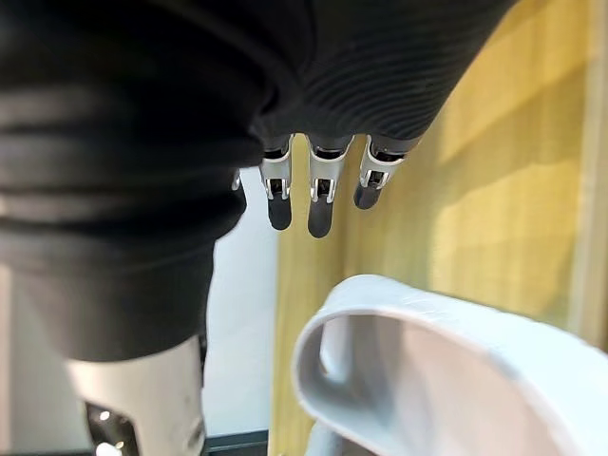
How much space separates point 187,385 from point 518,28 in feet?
0.495

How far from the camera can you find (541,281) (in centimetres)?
9.9

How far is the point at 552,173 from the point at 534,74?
0.113 ft

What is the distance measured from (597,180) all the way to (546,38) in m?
0.049

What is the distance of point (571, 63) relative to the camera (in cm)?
8.4

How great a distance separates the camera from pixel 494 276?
0.381 ft

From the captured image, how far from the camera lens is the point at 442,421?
0.117 metres

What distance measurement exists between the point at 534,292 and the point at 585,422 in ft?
0.140

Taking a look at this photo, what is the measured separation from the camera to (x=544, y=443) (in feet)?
0.273

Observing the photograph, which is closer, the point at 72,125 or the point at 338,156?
the point at 72,125

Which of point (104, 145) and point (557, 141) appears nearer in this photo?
point (104, 145)

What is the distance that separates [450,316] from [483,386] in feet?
0.082

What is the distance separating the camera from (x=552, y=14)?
0.087 m

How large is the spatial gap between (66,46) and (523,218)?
128 mm

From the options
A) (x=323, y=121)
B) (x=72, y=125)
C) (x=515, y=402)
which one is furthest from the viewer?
(x=515, y=402)

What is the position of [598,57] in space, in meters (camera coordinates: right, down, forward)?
(0.085, -0.051, 0.077)

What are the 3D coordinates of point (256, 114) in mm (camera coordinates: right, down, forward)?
(-7, -24, 54)

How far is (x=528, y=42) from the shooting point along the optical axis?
3.76 inches

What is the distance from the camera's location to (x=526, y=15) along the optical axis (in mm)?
95

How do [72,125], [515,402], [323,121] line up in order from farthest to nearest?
[515,402] → [323,121] → [72,125]

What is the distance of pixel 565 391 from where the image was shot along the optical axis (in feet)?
0.248

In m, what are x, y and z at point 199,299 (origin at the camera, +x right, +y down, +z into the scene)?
(-0.019, 0.012, 0.058)

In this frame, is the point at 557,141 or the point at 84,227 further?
the point at 557,141
